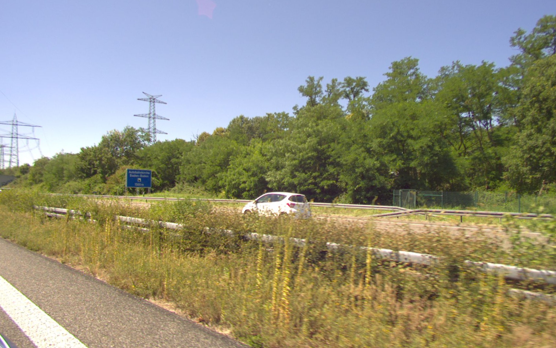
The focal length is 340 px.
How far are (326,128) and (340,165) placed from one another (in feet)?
13.9

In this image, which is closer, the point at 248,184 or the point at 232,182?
the point at 248,184

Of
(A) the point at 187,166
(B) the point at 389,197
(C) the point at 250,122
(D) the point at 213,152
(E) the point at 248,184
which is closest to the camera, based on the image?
(B) the point at 389,197

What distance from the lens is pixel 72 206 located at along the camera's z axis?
10.3m

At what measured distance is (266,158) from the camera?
44.3 meters

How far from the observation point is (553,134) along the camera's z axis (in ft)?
80.9

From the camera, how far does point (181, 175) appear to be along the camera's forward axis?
206ft

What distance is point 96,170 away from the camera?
7243cm

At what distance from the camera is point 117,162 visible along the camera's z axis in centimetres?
6334

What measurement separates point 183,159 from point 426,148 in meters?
43.7

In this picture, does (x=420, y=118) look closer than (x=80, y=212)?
No

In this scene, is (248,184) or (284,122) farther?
(284,122)

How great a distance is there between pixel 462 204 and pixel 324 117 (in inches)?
713

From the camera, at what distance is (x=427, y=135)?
108 feet

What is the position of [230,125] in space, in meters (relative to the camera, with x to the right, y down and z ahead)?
(-10.89, -10.68, 78.87)

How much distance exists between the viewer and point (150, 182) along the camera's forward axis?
178 feet

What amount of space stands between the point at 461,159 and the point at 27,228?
34.9m

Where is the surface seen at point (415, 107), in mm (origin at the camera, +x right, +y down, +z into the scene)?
(13596, -6379, 33825)

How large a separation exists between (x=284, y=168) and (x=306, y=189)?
236 inches

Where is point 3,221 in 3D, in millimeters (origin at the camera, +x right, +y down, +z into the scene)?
(-9712, 1619, 12165)

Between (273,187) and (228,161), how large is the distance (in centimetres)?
1511

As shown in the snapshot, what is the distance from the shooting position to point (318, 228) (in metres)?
14.5

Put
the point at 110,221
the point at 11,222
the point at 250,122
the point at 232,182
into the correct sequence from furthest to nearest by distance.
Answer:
1. the point at 250,122
2. the point at 232,182
3. the point at 11,222
4. the point at 110,221
